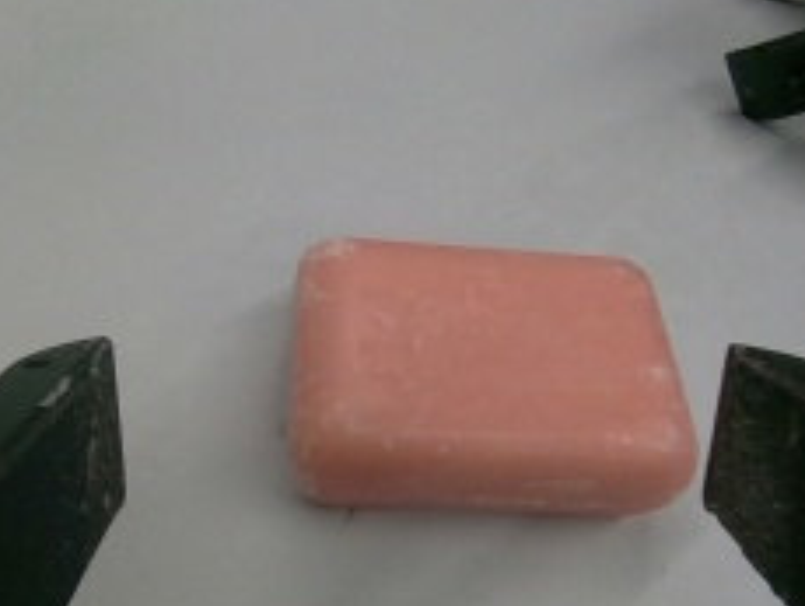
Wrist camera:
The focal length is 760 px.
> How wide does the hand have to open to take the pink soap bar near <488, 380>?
It's about 7.5 centimetres across.
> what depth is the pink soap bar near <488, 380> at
Close to 14.3 centimetres.
